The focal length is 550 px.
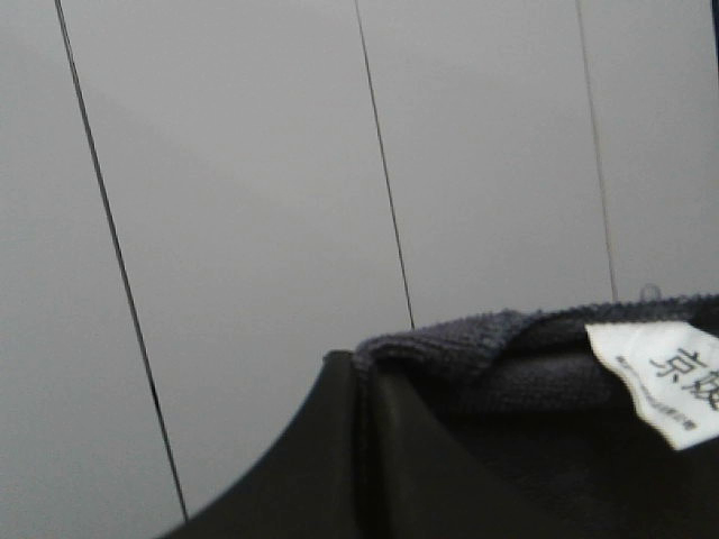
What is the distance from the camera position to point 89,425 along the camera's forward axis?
19.38 inches

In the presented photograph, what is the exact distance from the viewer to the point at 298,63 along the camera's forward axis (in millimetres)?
535

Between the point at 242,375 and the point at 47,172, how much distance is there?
0.815 ft

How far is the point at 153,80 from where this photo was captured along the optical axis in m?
0.48

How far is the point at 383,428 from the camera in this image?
8.6cm

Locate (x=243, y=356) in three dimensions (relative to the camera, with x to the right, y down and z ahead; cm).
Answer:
(-11.1, 10.9, 54.0)

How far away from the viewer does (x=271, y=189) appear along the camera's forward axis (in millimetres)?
534

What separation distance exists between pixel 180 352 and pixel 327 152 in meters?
0.24

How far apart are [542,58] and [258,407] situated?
0.50m

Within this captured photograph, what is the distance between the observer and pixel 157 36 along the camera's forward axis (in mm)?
485

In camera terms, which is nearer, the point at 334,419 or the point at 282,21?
the point at 334,419

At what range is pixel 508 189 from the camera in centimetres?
64.6

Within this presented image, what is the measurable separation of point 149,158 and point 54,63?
0.334ft

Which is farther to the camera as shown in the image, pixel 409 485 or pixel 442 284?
pixel 442 284

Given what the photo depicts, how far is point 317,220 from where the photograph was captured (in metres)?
0.56

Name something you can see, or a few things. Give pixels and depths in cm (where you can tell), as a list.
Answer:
- white label [664, 377]
- pale panelled wall [280, 168]: 53.6 cm

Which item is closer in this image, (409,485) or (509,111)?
(409,485)

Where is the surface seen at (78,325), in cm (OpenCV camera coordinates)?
(-23.9, 6.9, 47.9)
